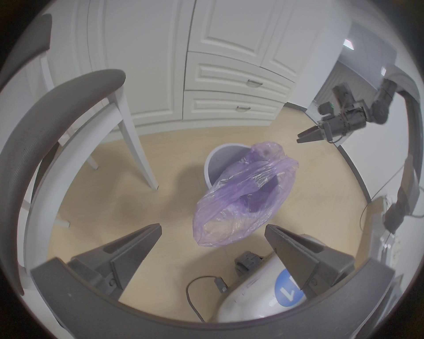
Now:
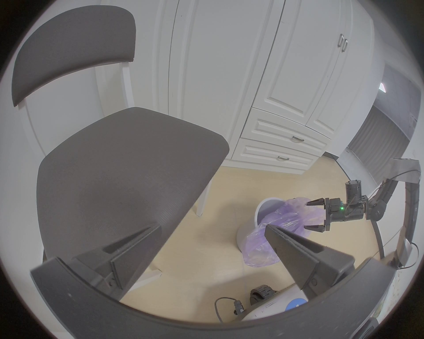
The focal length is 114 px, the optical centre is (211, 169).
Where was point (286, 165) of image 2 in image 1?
[249, 116]
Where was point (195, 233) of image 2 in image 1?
[155, 210]
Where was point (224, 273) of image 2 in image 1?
[199, 247]
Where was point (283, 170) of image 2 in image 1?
[247, 122]
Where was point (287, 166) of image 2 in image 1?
[250, 117]
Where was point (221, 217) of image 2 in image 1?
[181, 184]
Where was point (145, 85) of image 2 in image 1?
[68, 66]
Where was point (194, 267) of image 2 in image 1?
[163, 248]
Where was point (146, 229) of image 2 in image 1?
on the gripper
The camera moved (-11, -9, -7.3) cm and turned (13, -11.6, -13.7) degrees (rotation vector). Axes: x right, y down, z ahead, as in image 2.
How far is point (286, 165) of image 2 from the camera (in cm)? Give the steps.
In image 1: (249, 116)
Lens distortion: too large to triangulate
Estimated depth ≈ 83.3 cm
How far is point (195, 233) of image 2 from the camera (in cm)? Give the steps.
In image 1: (155, 210)
Lens distortion: too large to triangulate
Estimated depth ≈ 49.1 cm
